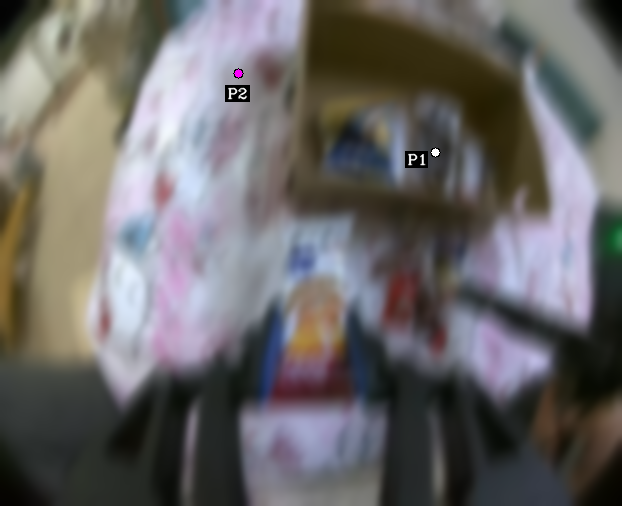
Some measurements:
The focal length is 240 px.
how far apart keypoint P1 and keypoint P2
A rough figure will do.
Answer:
11 inches
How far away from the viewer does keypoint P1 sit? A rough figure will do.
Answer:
9 inches
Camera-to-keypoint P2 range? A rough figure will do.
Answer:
10 inches
